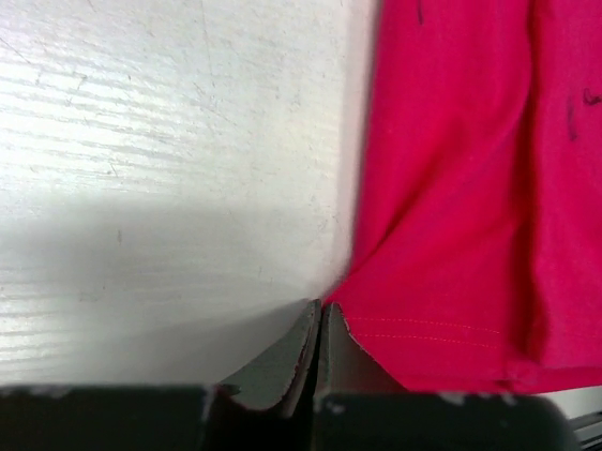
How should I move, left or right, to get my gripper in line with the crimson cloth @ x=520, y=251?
Right
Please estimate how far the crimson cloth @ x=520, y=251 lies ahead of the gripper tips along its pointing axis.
4.3 centimeters
